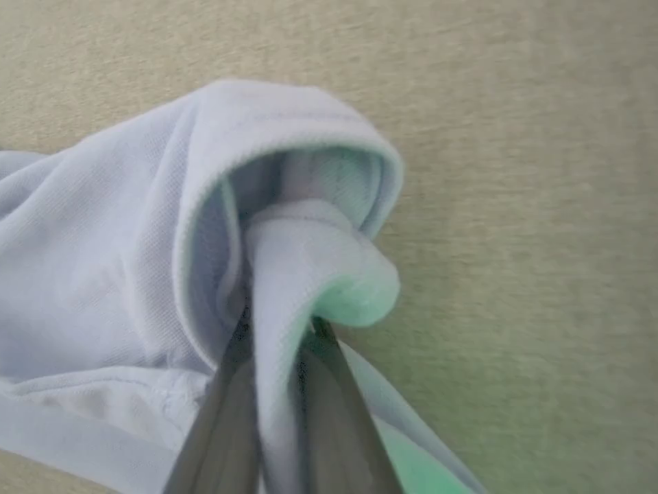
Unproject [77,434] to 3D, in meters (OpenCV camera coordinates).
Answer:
(-0.107, 0.081, 0.130)

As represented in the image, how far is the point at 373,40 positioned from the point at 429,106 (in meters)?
0.035

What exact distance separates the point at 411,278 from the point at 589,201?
54 millimetres

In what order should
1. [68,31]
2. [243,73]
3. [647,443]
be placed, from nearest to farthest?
[647,443], [243,73], [68,31]

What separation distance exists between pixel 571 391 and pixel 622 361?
15 millimetres

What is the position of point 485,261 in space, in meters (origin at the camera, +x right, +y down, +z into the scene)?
(0.046, 0.004, 0.107)

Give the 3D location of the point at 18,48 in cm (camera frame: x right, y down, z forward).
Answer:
(-19.2, -12.4, 18.0)

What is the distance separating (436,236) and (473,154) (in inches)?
1.12

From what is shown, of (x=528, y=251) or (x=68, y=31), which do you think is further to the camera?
(x=68, y=31)

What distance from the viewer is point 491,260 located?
0.351 feet

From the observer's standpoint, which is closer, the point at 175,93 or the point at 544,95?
the point at 544,95

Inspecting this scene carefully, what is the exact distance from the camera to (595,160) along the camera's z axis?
0.347ft

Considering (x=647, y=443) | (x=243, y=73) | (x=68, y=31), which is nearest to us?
(x=647, y=443)

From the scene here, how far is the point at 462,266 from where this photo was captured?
108mm

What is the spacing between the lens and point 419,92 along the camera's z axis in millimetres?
119

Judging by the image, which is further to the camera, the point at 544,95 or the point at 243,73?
the point at 243,73

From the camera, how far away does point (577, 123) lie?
0.108 metres

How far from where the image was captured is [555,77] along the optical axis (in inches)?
4.38

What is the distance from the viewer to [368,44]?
12.6 cm

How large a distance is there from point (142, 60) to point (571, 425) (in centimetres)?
21.5

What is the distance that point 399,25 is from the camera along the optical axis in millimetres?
125

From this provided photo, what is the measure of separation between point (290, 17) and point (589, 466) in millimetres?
181

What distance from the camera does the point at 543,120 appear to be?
0.361ft
